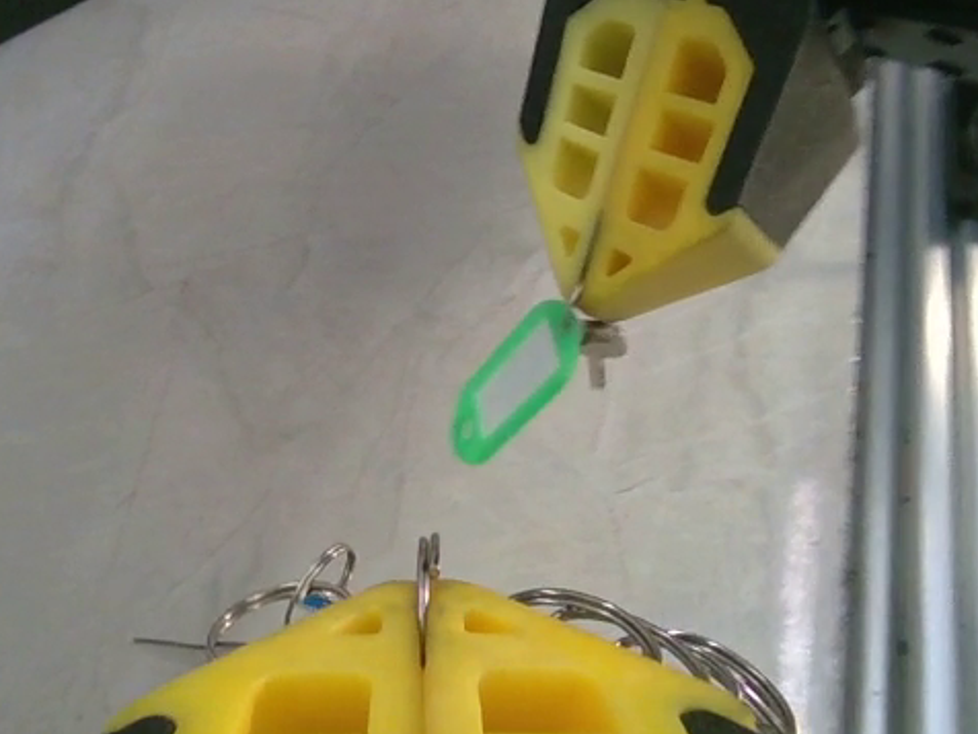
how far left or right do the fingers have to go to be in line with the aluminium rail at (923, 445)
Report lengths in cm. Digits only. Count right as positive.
+19
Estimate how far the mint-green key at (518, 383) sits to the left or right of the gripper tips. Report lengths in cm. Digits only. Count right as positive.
+2
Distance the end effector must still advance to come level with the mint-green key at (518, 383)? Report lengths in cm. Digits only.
8
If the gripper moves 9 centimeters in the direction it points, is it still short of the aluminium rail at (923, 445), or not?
Yes
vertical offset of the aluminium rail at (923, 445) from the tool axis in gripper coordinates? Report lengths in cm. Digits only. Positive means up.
-10
